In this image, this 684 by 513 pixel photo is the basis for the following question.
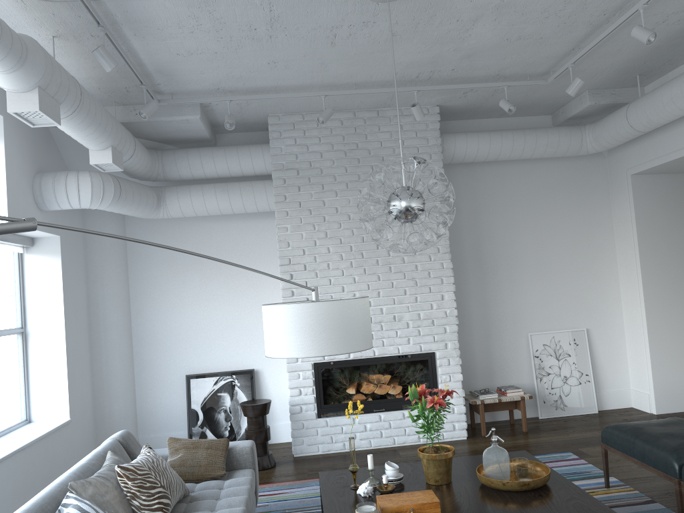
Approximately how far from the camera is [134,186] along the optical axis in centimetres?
522

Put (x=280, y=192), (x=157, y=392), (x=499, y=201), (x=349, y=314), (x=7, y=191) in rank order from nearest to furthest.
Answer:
(x=349, y=314)
(x=7, y=191)
(x=280, y=192)
(x=157, y=392)
(x=499, y=201)

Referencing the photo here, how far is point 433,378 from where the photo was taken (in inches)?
221

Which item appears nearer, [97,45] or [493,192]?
[97,45]

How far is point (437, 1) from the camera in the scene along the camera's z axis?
12.0 feet

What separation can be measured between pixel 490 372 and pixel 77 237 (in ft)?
14.2

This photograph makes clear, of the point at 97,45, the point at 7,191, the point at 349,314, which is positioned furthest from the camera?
the point at 7,191

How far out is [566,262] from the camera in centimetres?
640

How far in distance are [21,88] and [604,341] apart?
5.85m

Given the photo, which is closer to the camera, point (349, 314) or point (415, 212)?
point (349, 314)

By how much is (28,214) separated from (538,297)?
4914mm

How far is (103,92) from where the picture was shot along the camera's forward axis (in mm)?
4737

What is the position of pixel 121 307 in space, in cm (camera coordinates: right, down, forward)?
(-218, 51, 587)

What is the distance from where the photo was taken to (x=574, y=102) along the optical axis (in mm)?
5958

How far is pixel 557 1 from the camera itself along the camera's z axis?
3.77 meters

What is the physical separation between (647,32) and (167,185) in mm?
4467

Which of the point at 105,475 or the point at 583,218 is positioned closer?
the point at 105,475

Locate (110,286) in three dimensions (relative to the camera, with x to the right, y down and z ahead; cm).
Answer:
(-226, 30, 579)

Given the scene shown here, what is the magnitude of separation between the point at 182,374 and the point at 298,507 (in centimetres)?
235

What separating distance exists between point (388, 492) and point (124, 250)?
3.99 m

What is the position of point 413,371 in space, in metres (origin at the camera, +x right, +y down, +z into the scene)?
(0.68, 1.09, 5.61)

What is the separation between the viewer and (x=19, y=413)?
32045 mm

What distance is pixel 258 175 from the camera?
5.86 meters
